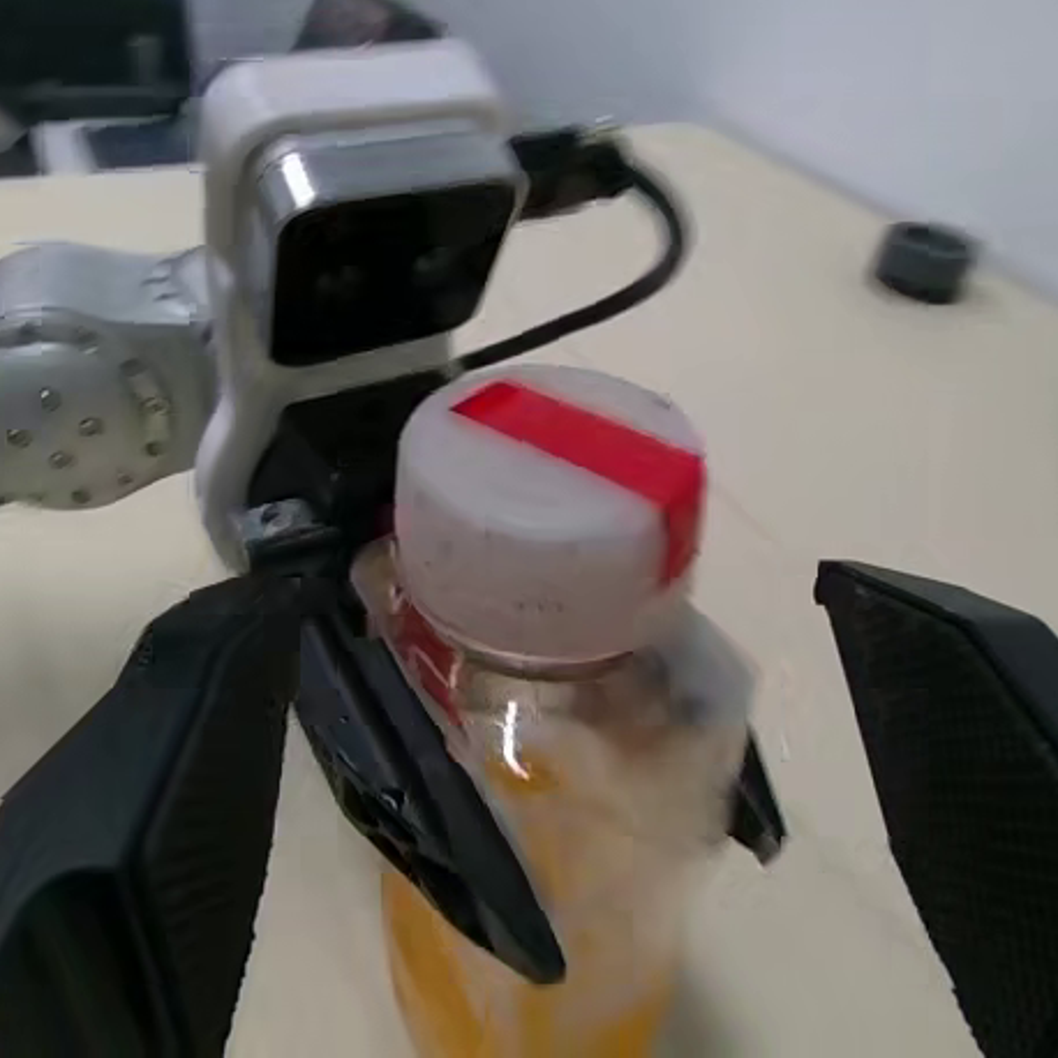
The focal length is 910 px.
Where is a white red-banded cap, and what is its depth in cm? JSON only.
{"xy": [548, 479], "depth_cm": 11.3}
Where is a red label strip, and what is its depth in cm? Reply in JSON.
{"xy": [631, 458], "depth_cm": 11.6}
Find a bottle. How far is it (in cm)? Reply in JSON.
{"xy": [523, 590], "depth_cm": 10.9}
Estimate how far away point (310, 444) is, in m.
0.175
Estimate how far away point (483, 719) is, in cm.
12.2
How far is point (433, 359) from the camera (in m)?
0.192
